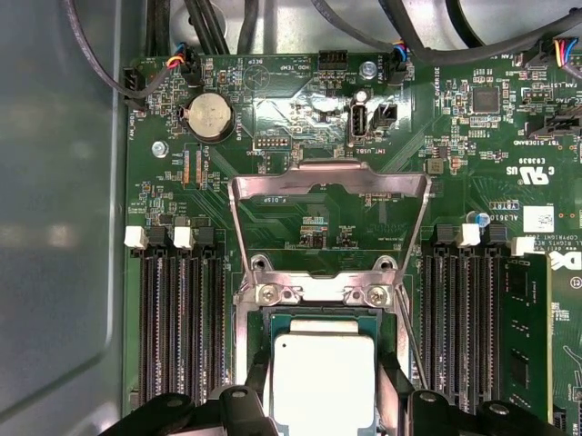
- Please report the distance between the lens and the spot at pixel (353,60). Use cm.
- 16.1cm
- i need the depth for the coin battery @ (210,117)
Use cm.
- 15.9cm
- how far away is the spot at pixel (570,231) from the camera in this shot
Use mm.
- 155mm
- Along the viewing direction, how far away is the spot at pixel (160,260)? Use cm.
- 15.9cm
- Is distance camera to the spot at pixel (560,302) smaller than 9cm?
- Nope
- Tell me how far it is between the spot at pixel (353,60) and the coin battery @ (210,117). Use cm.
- 6.9cm
